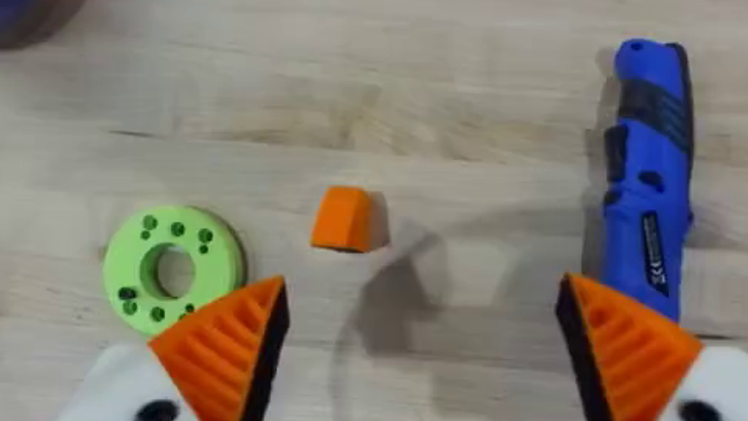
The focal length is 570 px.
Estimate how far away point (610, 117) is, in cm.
38.2
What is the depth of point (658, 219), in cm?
33.8
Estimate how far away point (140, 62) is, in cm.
39.7
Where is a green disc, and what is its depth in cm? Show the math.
Location: (164, 227)
Endpoints: (108, 296), (226, 228)
Size in pixels = √((226 - 108)² + (296 - 228)²) = 136 px
Physical size ≈ 9.0 cm
Depth = focal length × physical size / size in pixels = 570 × 9.0 / 136 = 37.7 cm
